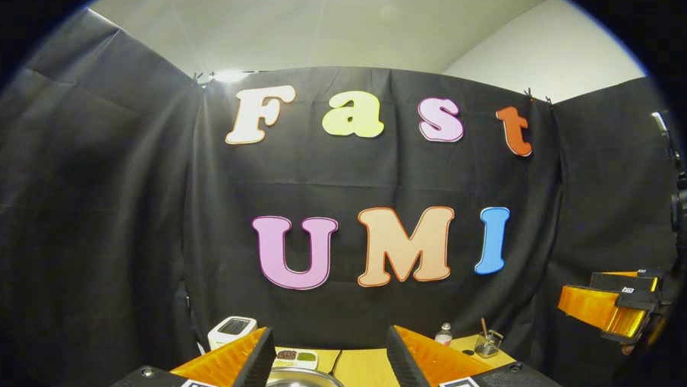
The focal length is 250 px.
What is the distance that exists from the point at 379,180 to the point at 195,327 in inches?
40.47

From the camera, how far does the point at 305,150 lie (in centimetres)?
86.3

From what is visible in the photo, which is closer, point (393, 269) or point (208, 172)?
point (393, 269)

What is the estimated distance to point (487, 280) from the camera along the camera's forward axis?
77.3 centimetres

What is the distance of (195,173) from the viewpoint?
86.1 centimetres

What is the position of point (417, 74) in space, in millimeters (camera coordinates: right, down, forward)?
(329, -601, 920)

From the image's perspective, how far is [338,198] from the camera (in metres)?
0.819

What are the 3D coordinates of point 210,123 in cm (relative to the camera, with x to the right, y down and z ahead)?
(-57.8, -37.0, 92.4)

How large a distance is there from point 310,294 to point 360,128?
69.9 cm

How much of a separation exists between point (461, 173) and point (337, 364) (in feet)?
2.916

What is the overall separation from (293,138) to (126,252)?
76.4 centimetres

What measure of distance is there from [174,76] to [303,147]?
76.1cm

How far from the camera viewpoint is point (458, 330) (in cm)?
75.7

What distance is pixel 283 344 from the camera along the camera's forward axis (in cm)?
75.6

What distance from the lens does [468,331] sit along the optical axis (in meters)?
0.758

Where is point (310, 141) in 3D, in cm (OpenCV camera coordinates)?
(-12.0, -21.8, 87.0)

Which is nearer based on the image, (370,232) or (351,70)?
(370,232)

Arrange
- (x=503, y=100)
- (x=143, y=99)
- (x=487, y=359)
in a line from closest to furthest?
(x=487, y=359)
(x=143, y=99)
(x=503, y=100)

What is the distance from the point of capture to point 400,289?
768 millimetres

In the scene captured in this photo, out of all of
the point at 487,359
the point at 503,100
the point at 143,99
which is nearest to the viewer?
the point at 487,359

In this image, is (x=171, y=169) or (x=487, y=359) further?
(x=171, y=169)

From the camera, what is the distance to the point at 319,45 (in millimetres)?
1441
